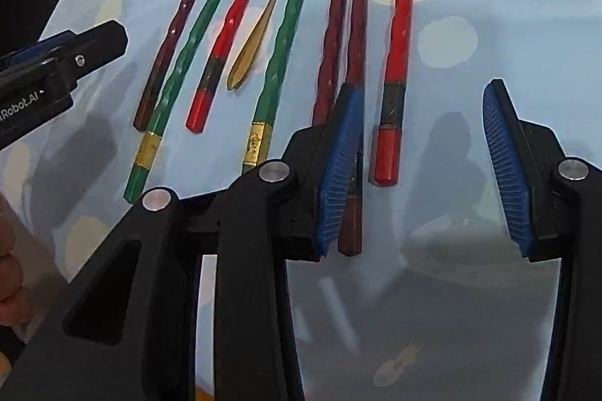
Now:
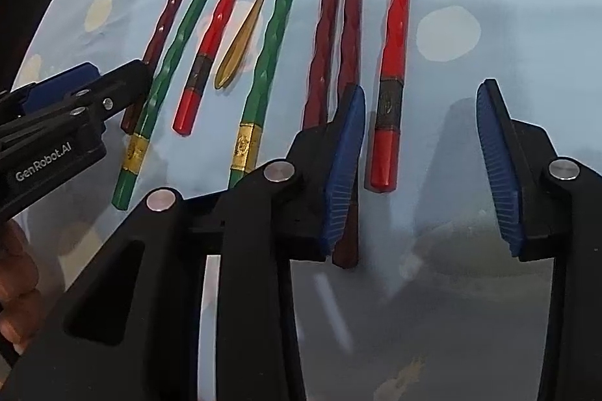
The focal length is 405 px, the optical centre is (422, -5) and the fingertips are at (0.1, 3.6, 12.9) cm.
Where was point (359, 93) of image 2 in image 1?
[357, 96]
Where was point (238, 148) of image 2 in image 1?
[250, 145]
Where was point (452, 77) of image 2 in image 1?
[450, 82]
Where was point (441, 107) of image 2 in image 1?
[438, 110]
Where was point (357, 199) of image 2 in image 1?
[361, 193]
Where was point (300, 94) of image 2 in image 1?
[308, 96]
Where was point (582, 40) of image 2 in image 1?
[572, 50]
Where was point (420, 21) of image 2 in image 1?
[422, 30]
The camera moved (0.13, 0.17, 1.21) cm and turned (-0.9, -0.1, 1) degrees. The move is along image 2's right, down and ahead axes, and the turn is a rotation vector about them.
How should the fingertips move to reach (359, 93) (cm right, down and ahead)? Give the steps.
In image 1: (357, 96)
Lens distortion: small
Without the rotation = (357, 96) rotated by (0.9, 0.1, -1) degrees = (360, 90)
Disparity in y = 90 - 93 = -3 px, too small to triangulate
Depth ≈ 11.7 cm
Right of the camera = (x - centre x) * depth / focal length = (359 - 422) * 11.7 / 405 = -1.8 cm
Down from the camera = (y - centre y) * depth / focal length = (93 - (-5)) * 11.7 / 405 = 2.8 cm
Offset = (right, down, depth) - fingertips = (-1.8, 2.8, 11.7) - (0.1, 3.6, 12.9) = (-1.9, -0.8, -1.2) cm
Between the fingers? maybe
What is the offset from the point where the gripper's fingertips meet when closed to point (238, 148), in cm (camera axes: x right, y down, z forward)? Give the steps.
In image 1: (250, 145)
Lens distortion: too large to triangulate
Depth ≈ 13.4 cm
Right of the camera ≈ -6.9 cm
Down from the camera ≈ 5.8 cm
Offset = (right, down, depth) - fingertips = (-6.9, 5.8, 13.4) - (0.1, 3.6, 12.9) = (-7.0, 2.2, 0.5) cm
Between the fingers? no
